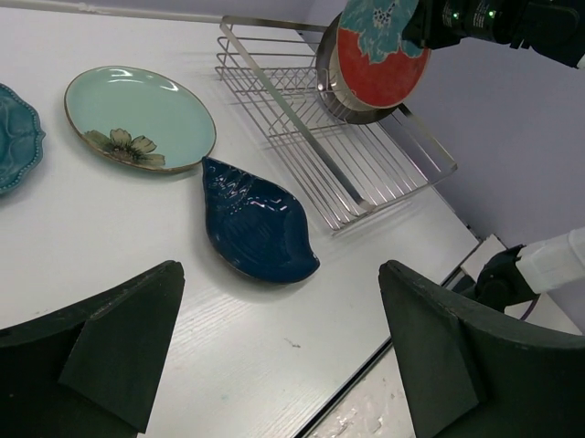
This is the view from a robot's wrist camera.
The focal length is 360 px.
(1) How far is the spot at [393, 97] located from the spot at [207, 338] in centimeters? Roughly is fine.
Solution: About 51 cm
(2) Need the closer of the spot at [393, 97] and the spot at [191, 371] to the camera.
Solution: The spot at [191, 371]
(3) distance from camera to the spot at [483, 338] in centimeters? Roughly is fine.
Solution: About 7 cm
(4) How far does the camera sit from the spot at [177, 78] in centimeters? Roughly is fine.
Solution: About 60 cm
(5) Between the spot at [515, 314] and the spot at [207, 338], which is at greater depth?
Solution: The spot at [515, 314]
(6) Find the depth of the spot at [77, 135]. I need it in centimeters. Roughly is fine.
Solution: About 45 cm
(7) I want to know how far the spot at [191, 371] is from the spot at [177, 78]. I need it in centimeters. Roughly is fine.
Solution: About 47 cm
